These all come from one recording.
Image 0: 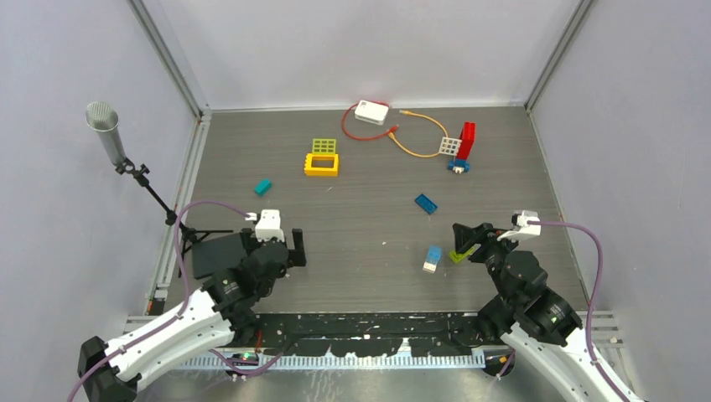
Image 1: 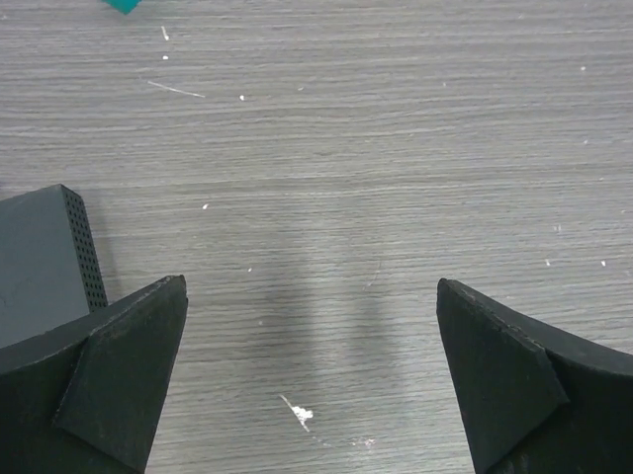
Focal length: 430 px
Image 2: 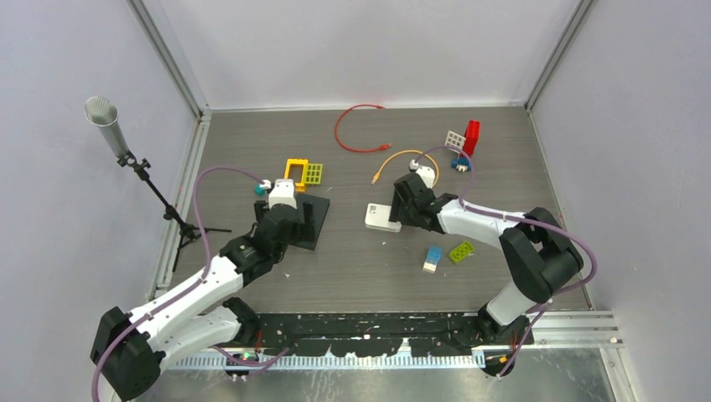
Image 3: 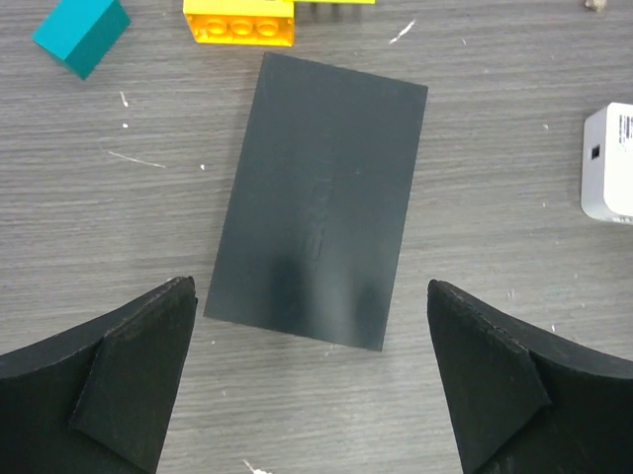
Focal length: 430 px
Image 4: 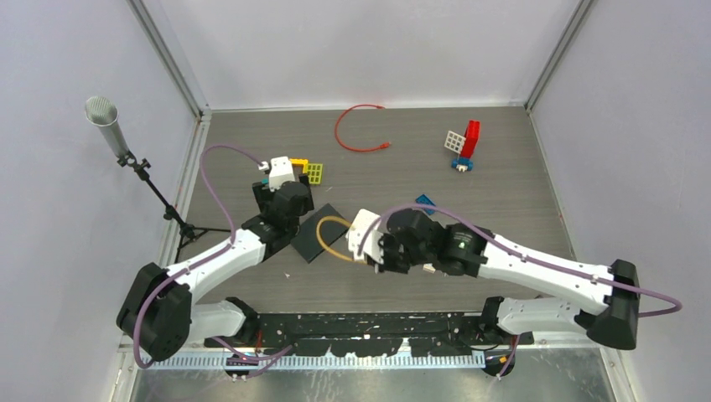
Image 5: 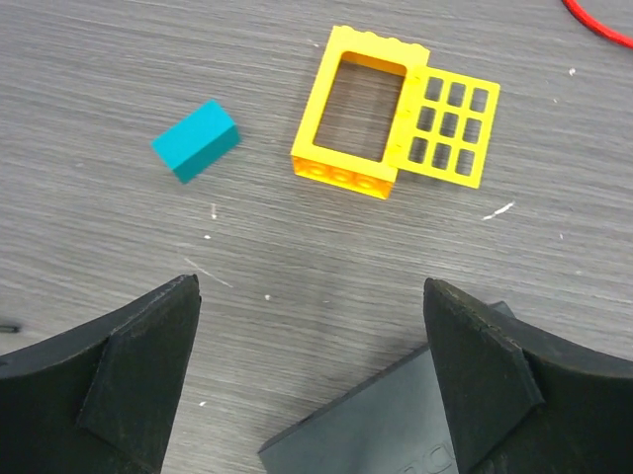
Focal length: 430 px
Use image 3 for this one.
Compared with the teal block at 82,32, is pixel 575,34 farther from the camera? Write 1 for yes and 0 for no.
1
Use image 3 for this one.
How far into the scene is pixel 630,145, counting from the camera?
That's 257 millimeters.
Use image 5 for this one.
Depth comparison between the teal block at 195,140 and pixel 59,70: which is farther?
The more distant is pixel 59,70.
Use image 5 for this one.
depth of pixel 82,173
Close to 289 millimeters.
